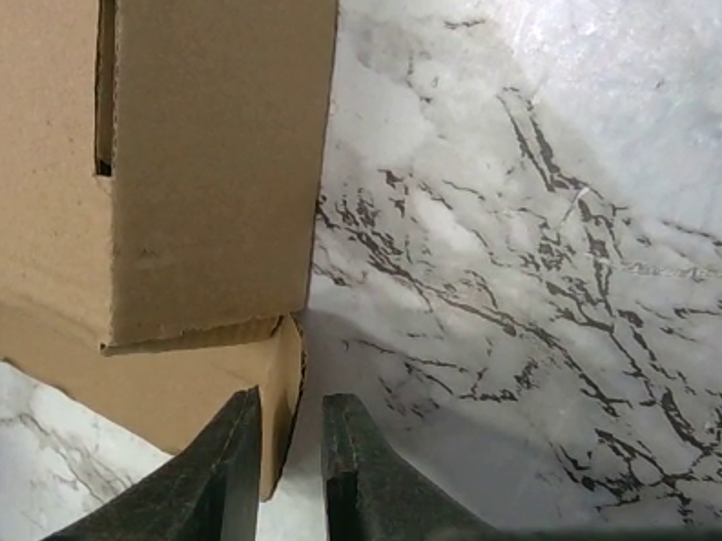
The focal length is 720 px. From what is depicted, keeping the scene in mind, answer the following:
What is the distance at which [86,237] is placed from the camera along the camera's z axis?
0.418 ft

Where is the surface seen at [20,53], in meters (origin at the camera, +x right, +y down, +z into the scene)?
(-0.064, -0.041, 0.133)

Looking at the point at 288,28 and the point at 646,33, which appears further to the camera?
the point at 288,28

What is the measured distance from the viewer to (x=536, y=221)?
13.4cm

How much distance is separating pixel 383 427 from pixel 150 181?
0.241ft

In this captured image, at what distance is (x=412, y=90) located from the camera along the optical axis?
146 mm

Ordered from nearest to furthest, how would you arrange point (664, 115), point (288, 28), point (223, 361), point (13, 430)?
point (664, 115) → point (288, 28) → point (223, 361) → point (13, 430)

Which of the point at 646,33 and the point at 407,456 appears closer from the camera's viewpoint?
the point at 646,33

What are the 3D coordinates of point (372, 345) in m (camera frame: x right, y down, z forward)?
(0.002, 0.017, 0.158)

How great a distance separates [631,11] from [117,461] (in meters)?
0.188

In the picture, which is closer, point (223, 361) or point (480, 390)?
point (480, 390)

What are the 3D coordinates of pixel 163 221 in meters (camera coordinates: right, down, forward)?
(-0.036, -0.009, 0.129)

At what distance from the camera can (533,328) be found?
0.136 m

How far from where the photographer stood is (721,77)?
0.114 m

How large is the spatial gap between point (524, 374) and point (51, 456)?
183 millimetres

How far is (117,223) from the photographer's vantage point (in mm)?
123

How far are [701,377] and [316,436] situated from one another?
0.087 m

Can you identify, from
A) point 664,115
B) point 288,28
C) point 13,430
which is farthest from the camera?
point 13,430

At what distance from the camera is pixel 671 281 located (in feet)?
0.397

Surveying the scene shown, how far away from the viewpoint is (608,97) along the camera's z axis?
0.124 meters

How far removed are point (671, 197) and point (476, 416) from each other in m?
0.055

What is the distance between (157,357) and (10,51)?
0.298 feet

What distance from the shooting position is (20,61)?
0.438 feet
